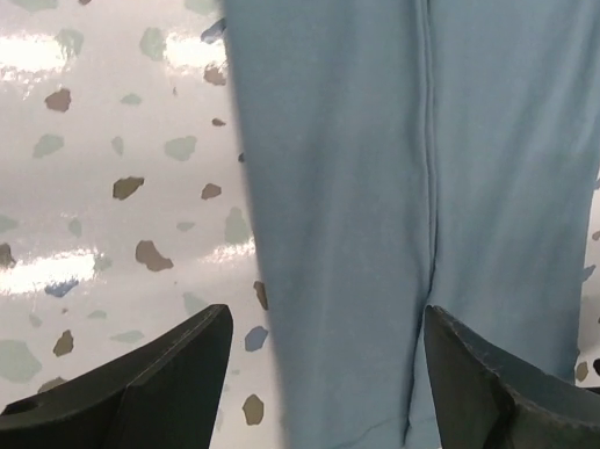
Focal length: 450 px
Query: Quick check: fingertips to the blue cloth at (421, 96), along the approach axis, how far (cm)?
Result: Something like 15.2 centimetres.
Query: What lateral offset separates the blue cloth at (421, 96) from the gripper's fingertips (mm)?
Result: Should be 50 millimetres to the right.
